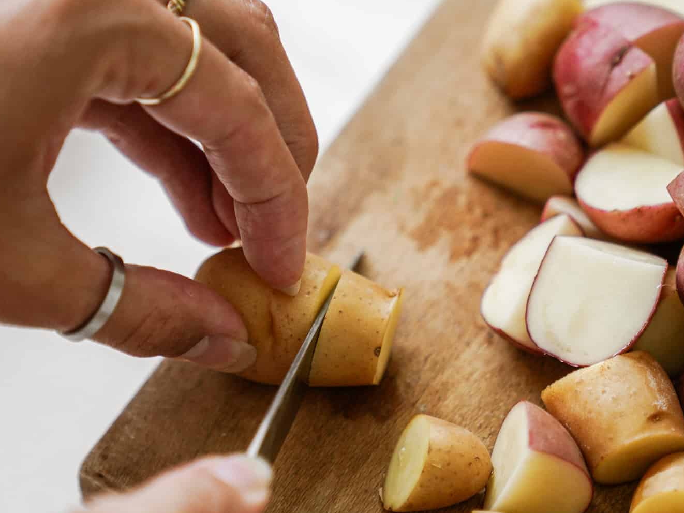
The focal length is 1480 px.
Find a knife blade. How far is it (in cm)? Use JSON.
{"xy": [267, 443], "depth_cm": 33.7}
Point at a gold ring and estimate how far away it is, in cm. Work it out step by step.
Position in the image: (186, 71)
Opposite edges: (159, 103), (199, 26)
Size in pixels = sqrt((199 - 159)**2 + (103 - 26)**2) = 87 px
Physical size ~ 1.9 cm
Depth = focal length * physical size / size in pixels = 1480 * 1.9 / 87 = 32.3 cm
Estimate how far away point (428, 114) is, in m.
0.441
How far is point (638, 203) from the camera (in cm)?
38.7
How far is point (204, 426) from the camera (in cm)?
38.5
